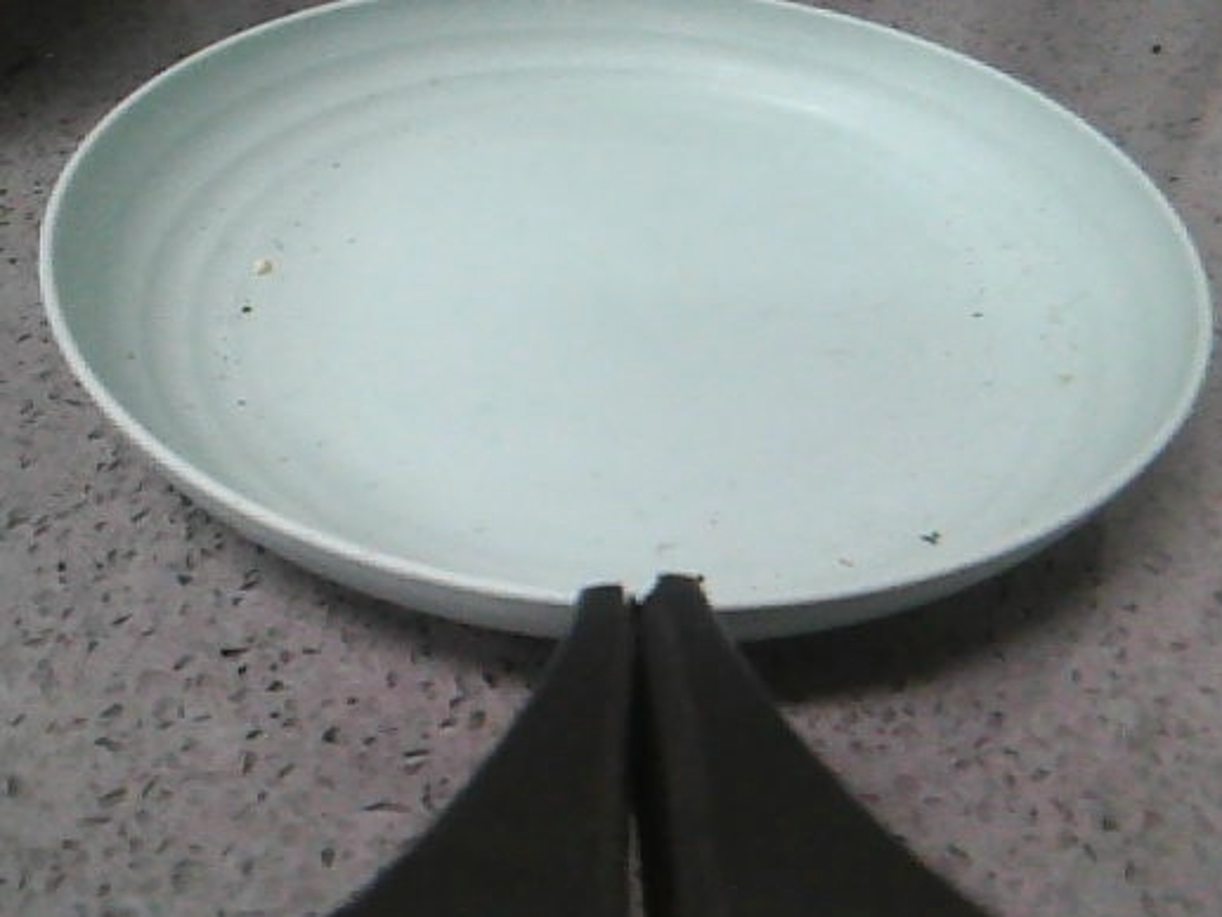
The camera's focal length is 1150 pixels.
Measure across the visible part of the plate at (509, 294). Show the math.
True size ~ 18.6 cm
Opposite edges: (45, 301), (1208, 314)
Size in pixels = sqrt((1208 - 45)**2 + (314 - 301)**2) = 1163 px
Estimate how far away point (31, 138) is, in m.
0.268
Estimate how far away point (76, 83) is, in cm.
29.0
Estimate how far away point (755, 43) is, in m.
0.293
